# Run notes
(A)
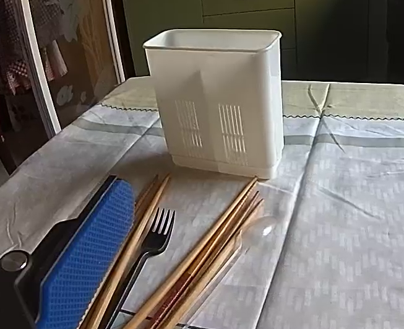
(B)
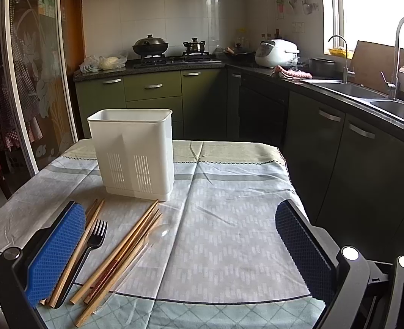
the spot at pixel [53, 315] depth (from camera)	0.206 m
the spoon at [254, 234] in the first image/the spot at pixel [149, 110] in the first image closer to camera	The spoon at [254, 234] in the first image
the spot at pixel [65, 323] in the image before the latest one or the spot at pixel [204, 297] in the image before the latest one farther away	The spot at pixel [204, 297] in the image before the latest one
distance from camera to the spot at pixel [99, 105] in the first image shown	0.659 m
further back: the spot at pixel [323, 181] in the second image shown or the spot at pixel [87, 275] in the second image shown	The spot at pixel [323, 181] in the second image shown
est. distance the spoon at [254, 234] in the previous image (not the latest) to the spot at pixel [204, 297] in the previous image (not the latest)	0.086 m
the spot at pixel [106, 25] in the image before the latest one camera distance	1.649 m
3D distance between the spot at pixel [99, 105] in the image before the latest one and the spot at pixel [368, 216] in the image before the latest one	0.485 m
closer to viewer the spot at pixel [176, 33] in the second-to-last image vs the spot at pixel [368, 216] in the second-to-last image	The spot at pixel [368, 216] in the second-to-last image
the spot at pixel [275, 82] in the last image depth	1.210 m
